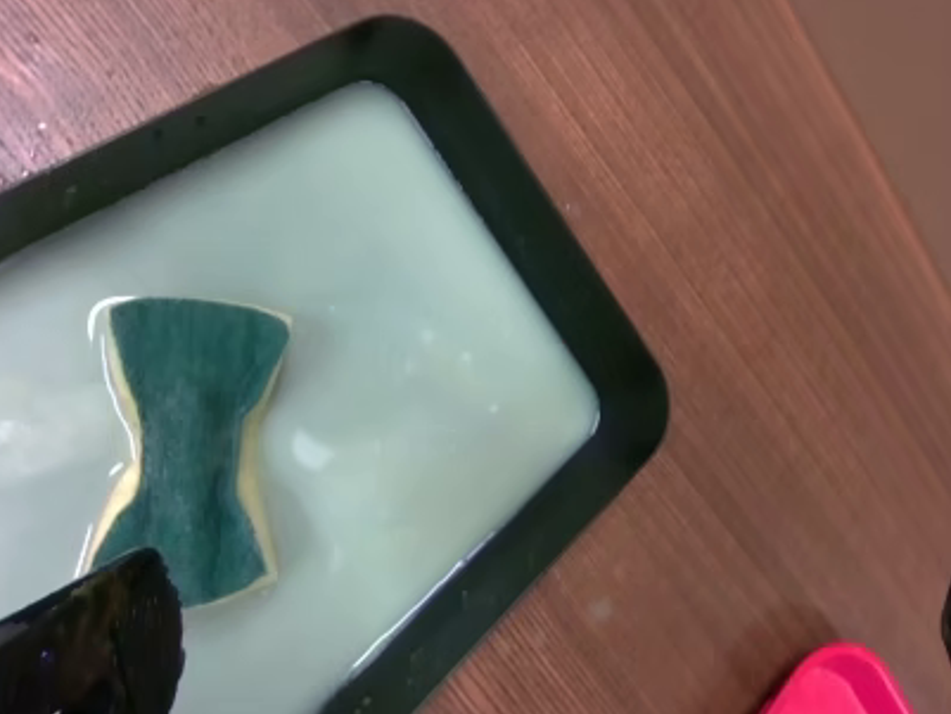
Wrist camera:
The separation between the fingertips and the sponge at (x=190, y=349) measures seven inches.
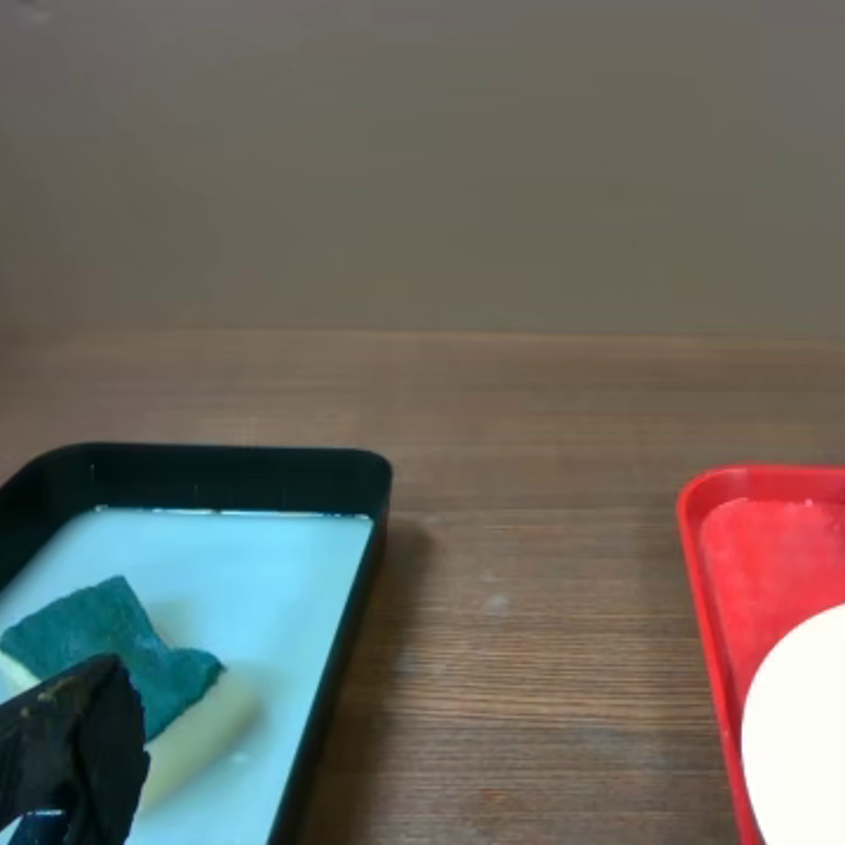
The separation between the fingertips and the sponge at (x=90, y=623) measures ten inches.
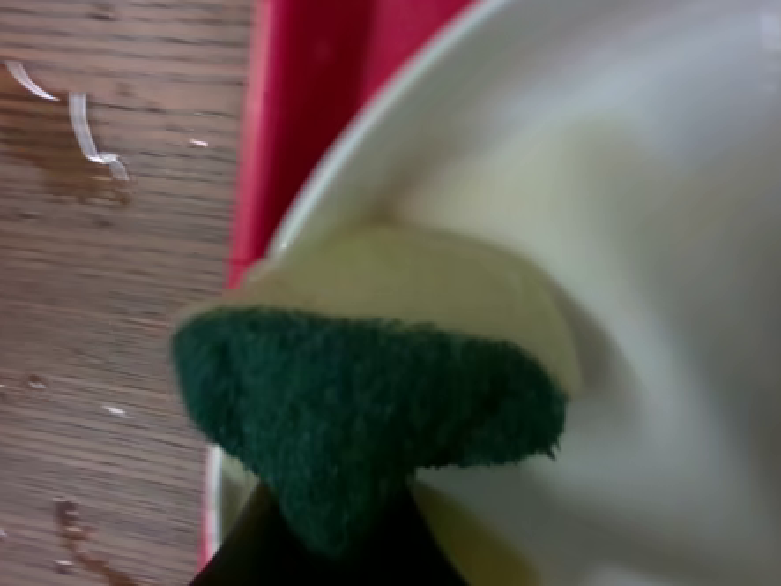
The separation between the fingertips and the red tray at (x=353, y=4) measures three inches.
